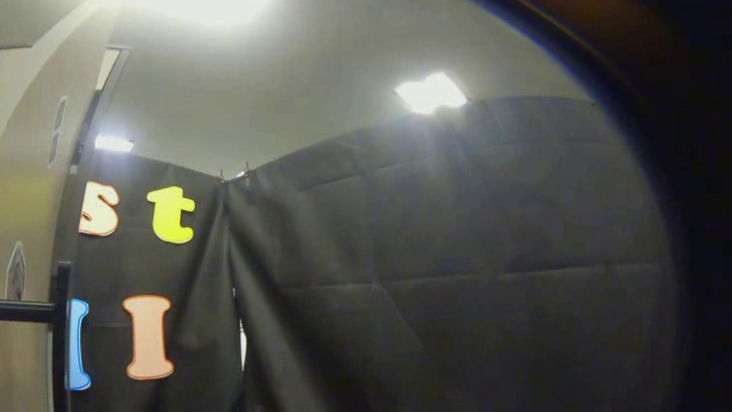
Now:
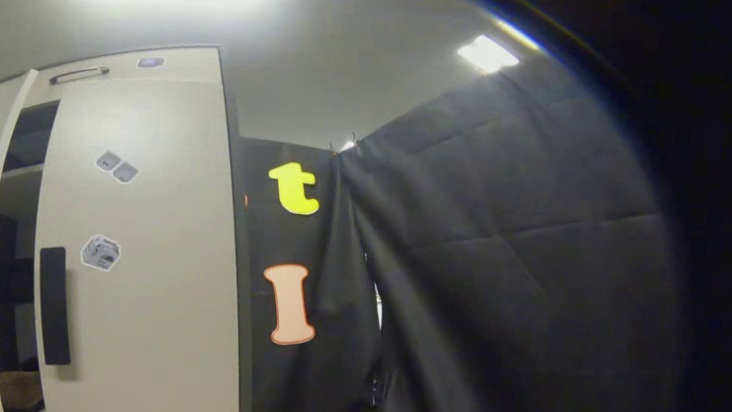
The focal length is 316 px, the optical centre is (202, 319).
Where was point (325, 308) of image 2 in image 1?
[187, 343]
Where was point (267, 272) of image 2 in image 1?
[126, 303]
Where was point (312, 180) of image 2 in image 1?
[191, 207]
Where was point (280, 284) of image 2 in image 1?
[139, 316]
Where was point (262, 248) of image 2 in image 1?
[125, 276]
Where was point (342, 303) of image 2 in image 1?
[206, 339]
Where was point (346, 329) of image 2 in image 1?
[208, 365]
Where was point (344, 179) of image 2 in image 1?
[226, 210]
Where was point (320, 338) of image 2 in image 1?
[180, 373]
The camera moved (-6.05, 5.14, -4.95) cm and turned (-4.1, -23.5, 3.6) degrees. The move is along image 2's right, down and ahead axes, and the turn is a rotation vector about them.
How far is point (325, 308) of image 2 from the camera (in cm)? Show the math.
Match in image 1: (187, 343)
Lens distortion: too large to triangulate
Depth by eye ≈ 110.5 cm
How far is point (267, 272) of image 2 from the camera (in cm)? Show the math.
Match in image 1: (126, 303)
Lens distortion: too large to triangulate
Depth by eye ≈ 110.4 cm
